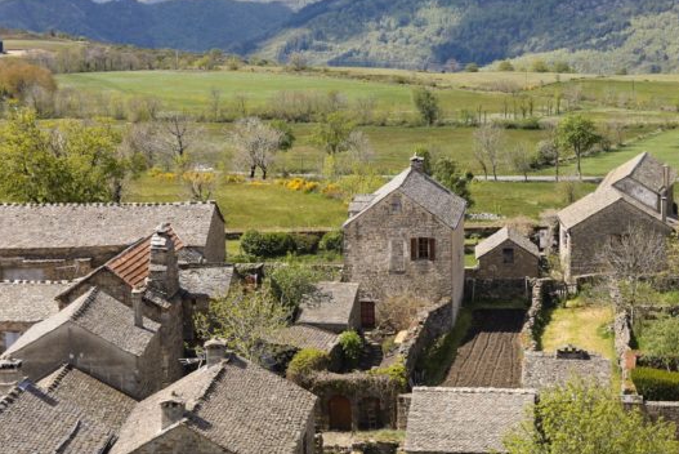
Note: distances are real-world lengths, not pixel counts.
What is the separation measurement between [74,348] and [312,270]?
29068 millimetres

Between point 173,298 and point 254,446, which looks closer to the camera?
point 254,446

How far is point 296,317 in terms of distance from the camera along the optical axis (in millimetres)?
60145

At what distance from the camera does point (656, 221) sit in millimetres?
73716

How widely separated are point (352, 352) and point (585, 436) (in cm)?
2413

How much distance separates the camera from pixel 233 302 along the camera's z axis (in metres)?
53.8

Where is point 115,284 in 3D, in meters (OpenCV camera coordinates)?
(-9.80, 2.49, 50.48)

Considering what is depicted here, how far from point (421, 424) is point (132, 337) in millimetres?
11566

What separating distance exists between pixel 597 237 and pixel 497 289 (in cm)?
771

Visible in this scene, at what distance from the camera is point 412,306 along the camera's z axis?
213 ft

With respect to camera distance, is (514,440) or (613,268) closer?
(514,440)

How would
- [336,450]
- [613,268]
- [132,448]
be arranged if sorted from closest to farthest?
[132,448], [336,450], [613,268]

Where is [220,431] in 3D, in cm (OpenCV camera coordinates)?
(-358, 624, 3507)

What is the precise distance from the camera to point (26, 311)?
49449mm

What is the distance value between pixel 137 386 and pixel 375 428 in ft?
44.1

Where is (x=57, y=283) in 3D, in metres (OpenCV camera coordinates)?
(-12.63, 2.48, 51.90)

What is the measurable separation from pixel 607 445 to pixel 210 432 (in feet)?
39.9

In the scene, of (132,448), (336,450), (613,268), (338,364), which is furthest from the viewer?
(613,268)

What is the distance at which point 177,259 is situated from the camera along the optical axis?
56.1m

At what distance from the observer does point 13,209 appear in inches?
2540

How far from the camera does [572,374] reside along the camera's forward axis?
45.3 m

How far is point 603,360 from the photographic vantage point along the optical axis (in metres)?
50.7

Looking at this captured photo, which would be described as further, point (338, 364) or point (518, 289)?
point (518, 289)
